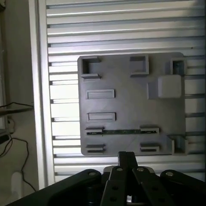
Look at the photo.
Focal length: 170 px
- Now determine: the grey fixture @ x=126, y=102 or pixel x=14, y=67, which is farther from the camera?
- pixel x=14, y=67
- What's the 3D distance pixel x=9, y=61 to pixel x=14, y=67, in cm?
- approx. 5.1 centimetres
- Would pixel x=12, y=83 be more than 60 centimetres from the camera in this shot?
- yes
